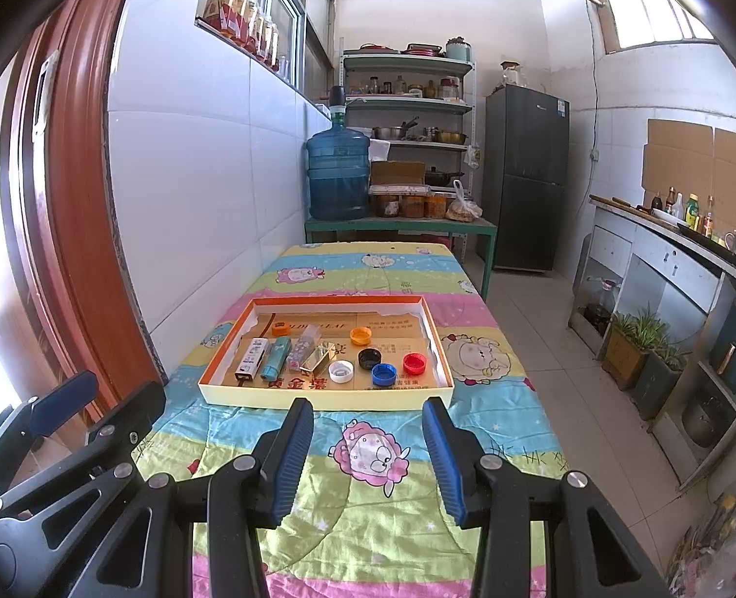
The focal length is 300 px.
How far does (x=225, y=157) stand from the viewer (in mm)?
516

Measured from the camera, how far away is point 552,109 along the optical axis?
156.4cm

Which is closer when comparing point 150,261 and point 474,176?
point 150,261

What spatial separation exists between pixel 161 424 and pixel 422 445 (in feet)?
1.03

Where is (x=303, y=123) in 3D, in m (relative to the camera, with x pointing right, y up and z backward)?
(-0.268, 0.742, -1.080)

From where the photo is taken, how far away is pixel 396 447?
0.28m

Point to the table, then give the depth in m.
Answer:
[373,499], 0.223 m

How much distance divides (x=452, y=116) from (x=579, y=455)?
2526 millimetres

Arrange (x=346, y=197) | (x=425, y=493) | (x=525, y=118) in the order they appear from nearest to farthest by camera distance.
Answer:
(x=425, y=493)
(x=346, y=197)
(x=525, y=118)

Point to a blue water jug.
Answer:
[338,174]

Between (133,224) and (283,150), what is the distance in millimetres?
705

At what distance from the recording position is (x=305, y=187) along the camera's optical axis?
1192 mm

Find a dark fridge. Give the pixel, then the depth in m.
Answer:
(527, 177), 1.866 m

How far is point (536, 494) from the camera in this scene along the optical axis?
5.9cm

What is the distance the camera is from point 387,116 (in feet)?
7.13

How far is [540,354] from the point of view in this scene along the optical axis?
4.092ft

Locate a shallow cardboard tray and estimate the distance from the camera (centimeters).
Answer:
(325, 402), 31.5 centimeters

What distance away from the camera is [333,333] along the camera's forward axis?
463 millimetres

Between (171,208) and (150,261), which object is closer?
(150,261)

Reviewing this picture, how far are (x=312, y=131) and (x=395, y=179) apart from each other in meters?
0.47

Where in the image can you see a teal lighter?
(276, 358)

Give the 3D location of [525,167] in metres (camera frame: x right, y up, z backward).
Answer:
(1.140, 0.994, -1.836)
